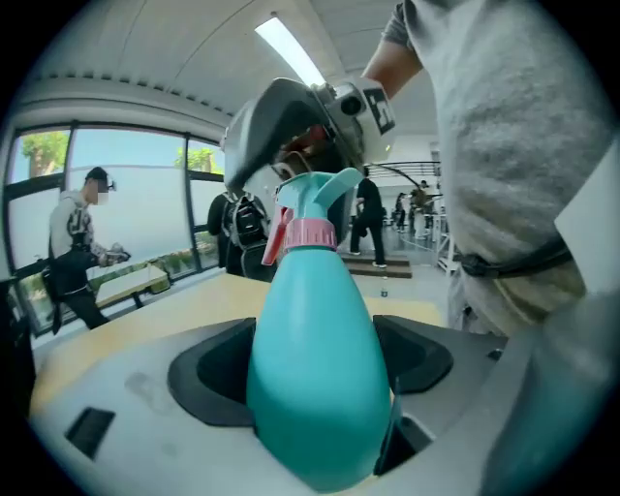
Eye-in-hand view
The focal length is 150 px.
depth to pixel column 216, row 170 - 91 in
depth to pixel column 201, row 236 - 84 in
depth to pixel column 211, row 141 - 83 in
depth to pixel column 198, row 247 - 82 in
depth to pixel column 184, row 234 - 74 in
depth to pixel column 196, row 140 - 71 in
